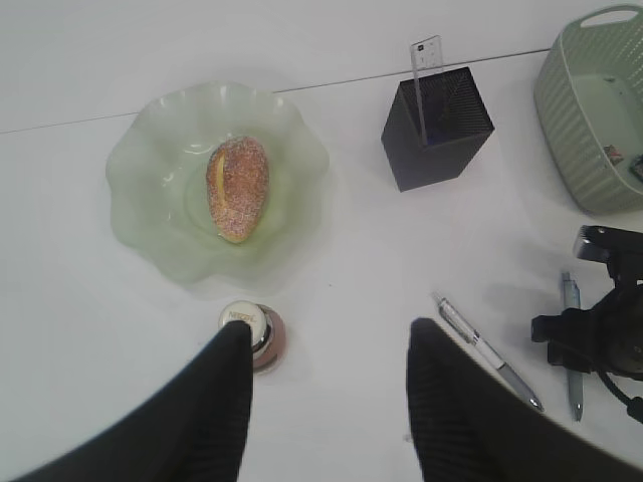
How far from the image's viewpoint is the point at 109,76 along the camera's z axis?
58.9 cm

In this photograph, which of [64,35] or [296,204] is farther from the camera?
[64,35]

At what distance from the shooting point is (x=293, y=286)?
1.694ft

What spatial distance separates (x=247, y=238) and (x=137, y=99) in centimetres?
22.4

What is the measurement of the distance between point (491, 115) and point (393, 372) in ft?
1.061

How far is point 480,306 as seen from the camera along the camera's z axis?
1.700ft

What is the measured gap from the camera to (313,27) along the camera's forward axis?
0.624 metres

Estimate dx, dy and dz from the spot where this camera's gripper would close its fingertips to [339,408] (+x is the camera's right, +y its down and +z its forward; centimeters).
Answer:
(1.4, 14.5, 35.9)

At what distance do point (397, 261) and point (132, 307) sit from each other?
10.94 inches

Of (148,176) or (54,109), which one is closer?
(148,176)

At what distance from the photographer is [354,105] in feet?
1.937

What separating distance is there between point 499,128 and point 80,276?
19.44 inches

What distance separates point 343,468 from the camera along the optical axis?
1.519 ft

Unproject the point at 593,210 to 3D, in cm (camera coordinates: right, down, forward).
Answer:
(29.4, -1.6, 54.1)

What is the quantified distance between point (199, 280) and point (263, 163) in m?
0.132

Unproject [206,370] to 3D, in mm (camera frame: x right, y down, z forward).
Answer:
(-21, 27, 92)

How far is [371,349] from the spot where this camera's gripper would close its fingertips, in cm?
39.3

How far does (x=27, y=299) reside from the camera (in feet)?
1.647

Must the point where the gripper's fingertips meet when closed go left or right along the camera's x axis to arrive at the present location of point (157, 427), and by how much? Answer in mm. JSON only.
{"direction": "left", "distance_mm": 27}

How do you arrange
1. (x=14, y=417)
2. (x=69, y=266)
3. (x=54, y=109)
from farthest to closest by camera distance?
(x=54, y=109)
(x=69, y=266)
(x=14, y=417)

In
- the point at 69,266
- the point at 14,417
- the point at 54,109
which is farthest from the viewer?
the point at 54,109

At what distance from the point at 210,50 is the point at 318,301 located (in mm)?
335

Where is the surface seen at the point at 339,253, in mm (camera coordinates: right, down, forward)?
(18, 31, 530)

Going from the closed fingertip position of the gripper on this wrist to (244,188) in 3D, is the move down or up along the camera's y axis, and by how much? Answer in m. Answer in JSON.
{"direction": "up", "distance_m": 0.067}

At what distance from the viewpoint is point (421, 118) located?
0.483 meters

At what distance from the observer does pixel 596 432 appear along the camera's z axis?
0.483 metres
